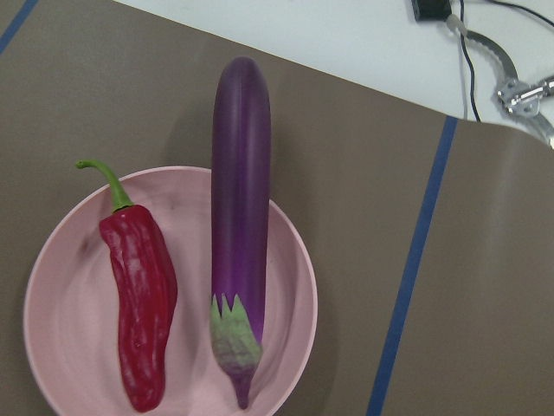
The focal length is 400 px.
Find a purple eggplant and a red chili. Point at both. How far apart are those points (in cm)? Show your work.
Purple eggplant: pixel (241, 145), depth ≈ 26.3 cm
Red chili: pixel (139, 256), depth ≈ 26.9 cm
Offset in the image plane ≈ 10.0 cm
Depth offset = 26.9 - 26.3 = 0.6 cm
Total distance = √(offset in the image plane² + depth offset²) = √(10.0² + 0.6²) = 10.0 cm
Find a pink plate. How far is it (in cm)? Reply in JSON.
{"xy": [70, 321], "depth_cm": 29.0}
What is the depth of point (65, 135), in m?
0.342
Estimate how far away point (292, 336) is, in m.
0.287
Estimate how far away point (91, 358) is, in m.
0.286
